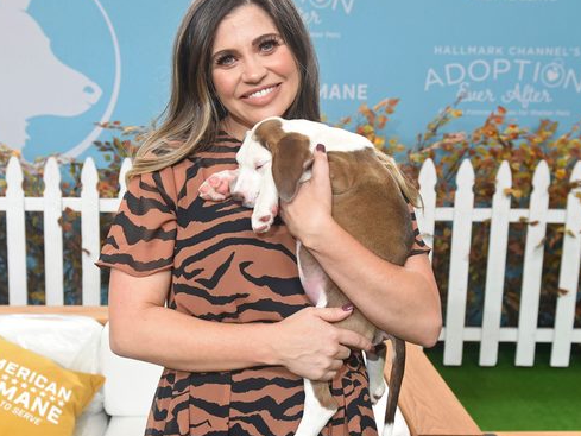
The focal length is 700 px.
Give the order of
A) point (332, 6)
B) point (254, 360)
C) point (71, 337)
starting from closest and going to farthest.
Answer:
point (254, 360)
point (71, 337)
point (332, 6)

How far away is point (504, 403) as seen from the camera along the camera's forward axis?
13.2ft

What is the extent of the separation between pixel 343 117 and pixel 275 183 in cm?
366

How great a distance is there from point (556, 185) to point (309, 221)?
3.58 meters

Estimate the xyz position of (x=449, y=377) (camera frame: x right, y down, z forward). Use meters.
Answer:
(0.97, 0.97, 4.35)

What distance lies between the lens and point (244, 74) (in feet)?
4.55

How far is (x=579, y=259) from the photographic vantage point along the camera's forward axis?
442cm

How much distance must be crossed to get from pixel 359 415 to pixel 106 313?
67.9 inches

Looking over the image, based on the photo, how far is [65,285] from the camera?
480 cm

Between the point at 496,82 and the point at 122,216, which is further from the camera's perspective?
the point at 496,82

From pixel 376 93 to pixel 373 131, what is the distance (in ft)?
1.12

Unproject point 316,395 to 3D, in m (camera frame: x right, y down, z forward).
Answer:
(0.05, 0.33, 1.31)

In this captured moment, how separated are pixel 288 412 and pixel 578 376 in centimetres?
364

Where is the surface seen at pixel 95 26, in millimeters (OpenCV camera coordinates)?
(-1316, -1292, 4711)

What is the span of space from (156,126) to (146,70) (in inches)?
133

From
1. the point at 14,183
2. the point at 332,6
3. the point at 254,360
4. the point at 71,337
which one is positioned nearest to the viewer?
the point at 254,360

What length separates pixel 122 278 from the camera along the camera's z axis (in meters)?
1.33

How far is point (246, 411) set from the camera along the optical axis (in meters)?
1.33

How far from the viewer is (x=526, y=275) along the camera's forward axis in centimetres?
440

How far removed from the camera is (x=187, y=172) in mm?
1386

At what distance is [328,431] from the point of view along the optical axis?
1.36 m

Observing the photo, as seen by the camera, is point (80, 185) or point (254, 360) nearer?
point (254, 360)

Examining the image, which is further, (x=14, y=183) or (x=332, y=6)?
(x=332, y=6)
